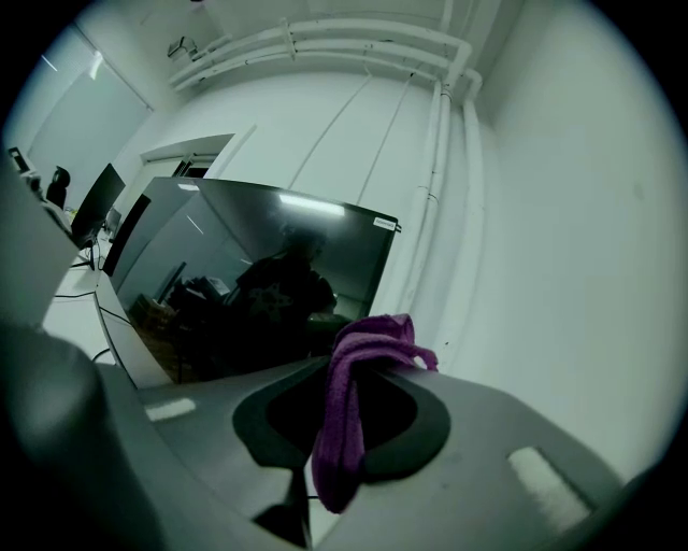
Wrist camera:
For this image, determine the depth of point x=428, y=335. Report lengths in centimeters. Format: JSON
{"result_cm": 47.2}
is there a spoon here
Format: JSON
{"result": false}
